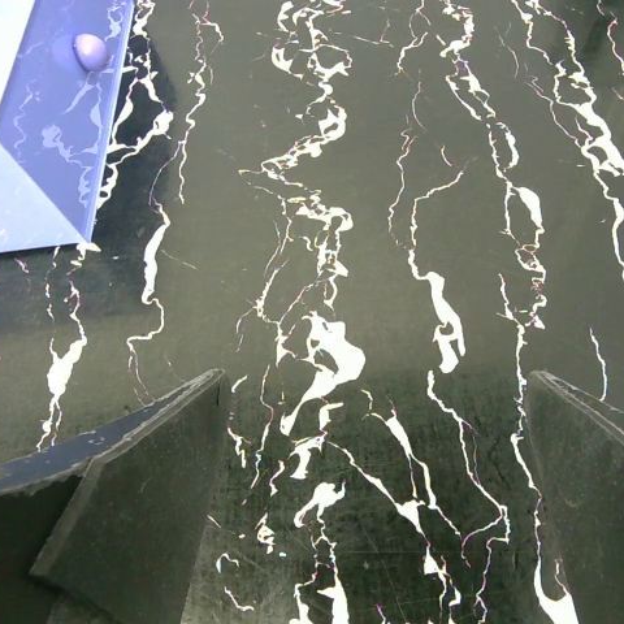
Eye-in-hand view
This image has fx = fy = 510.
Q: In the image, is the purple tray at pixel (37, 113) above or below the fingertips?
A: above
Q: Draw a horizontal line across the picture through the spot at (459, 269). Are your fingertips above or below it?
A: below
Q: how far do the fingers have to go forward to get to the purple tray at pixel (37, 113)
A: approx. 14.4 centimetres
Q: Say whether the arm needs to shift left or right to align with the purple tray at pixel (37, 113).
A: left
